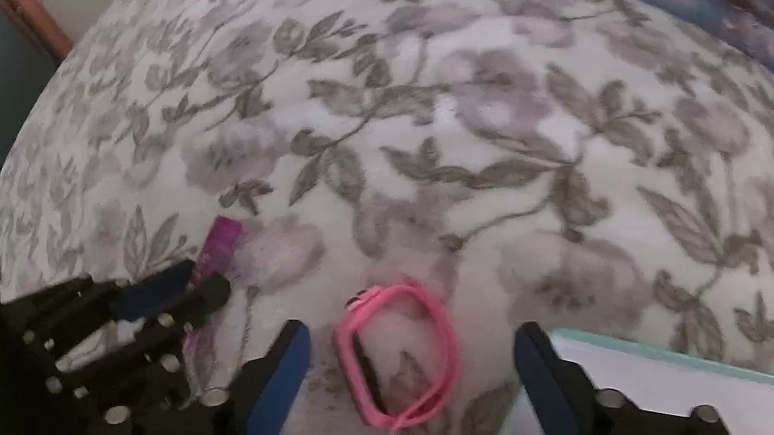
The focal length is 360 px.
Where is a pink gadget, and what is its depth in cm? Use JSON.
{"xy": [371, 301], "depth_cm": 15.3}
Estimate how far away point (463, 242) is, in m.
0.170
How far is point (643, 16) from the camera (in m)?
0.212
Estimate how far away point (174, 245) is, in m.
0.194
